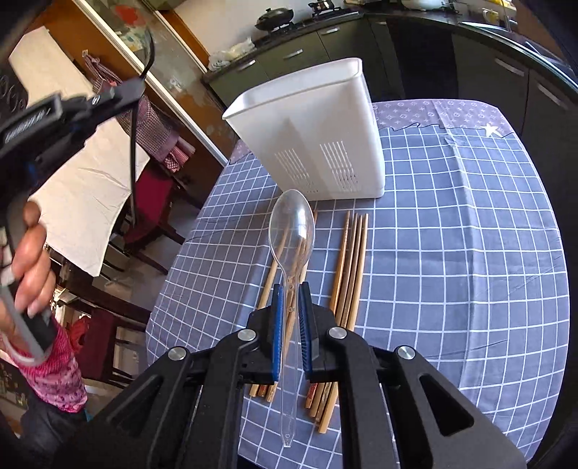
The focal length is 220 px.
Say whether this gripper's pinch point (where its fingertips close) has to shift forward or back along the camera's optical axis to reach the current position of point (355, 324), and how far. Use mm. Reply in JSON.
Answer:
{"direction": "forward", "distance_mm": 71}

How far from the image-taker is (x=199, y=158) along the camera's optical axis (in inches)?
50.31

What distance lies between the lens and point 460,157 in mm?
223

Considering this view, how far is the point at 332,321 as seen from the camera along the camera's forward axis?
88 mm

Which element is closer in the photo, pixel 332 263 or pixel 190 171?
pixel 332 263

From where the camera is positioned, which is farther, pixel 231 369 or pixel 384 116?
pixel 384 116

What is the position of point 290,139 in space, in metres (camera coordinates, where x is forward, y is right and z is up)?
(0.206, 0.004, 0.098)

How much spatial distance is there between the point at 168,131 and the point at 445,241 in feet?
4.377

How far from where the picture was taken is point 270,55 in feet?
3.836

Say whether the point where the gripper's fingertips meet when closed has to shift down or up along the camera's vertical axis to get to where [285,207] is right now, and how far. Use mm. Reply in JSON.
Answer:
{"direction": "up", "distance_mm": 56}

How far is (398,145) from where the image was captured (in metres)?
0.282

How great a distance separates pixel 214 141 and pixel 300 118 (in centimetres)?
127.3

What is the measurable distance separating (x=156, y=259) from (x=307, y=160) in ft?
6.492

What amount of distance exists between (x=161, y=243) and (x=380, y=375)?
7.130 feet

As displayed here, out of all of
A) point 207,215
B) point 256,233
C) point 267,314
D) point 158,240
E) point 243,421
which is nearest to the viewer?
point 267,314

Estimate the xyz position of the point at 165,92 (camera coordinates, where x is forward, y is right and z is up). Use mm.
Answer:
(843, -632, 754)

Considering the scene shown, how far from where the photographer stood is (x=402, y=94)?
1.257 metres

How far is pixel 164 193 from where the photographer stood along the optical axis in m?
1.300

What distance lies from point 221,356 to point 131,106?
0.166m

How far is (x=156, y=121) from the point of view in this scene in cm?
94.5

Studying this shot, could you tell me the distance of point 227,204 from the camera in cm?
39.5

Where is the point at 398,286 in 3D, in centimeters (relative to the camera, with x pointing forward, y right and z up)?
(19.8, 11.1, -4.8)

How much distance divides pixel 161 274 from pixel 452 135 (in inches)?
77.57

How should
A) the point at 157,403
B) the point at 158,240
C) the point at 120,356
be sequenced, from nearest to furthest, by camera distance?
the point at 157,403 → the point at 120,356 → the point at 158,240

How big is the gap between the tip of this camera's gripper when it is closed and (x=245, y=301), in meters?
0.157

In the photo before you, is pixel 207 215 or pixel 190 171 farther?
pixel 190 171

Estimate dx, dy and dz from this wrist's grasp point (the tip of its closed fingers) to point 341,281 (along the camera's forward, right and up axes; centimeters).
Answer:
(9.8, 5.6, -1.0)
